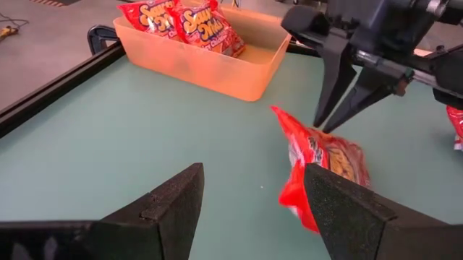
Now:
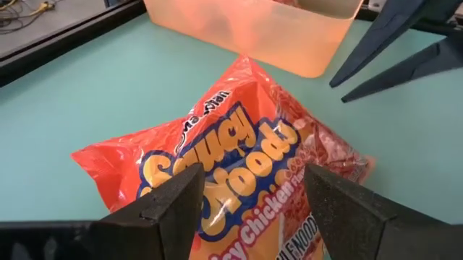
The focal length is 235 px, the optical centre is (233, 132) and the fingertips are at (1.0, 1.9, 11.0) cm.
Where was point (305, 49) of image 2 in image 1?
[245, 83]
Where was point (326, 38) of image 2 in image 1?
[257, 76]
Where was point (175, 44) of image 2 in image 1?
[151, 81]
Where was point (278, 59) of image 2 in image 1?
[227, 90]
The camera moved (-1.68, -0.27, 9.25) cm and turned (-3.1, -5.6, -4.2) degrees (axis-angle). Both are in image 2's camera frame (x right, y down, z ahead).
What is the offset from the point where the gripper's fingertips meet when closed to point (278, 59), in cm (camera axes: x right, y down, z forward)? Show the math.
In image 1: (227, 90)
Lens distortion: small
Without the rotation = (227, 90) rotated by (3.1, 5.6, 4.2) degrees = (254, 77)
Parallax in x = 254 − 278 = -24 px
Pixels from centre = 254 − 233 = 21 px
Depth = (focal length × move right − pixels from centre × move ahead) / parallax = (235 × (-1.68) − 21 × 9.25) / (-24) = (-394.8 − 194.25) / (-24) = -589.05 / (-24) = 24.5 cm
Right of the camera = (x − centre x) × depth / focal length = (278 − 233) × 24.5 / 235 = 4.7 cm
Down from the camera = (y − centre y) × depth / focal length = (59 − 132) × 24.5 / 235 = -7.6 cm
Offset = (right, down, depth) − fingertips = (4.7, -7.6, 24.5) − (1.0, 1.9, 11.0) = (3.7, -9.5, 13.5) cm
Would closing now pinch that exact spot? no
